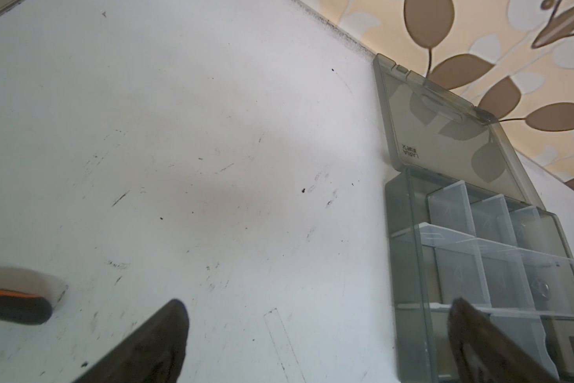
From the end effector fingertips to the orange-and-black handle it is 17.4 cm.
